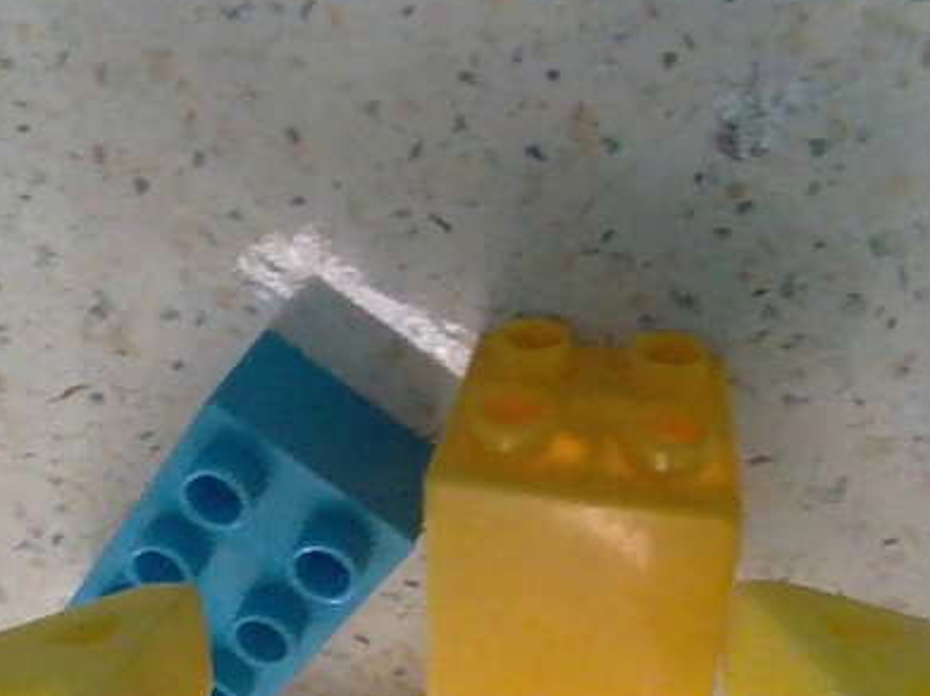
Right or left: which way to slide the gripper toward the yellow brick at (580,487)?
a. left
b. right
b

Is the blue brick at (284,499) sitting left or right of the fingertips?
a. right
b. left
b

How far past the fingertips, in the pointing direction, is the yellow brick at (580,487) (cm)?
0.7 cm.

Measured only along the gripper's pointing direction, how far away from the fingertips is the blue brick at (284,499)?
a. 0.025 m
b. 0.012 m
a

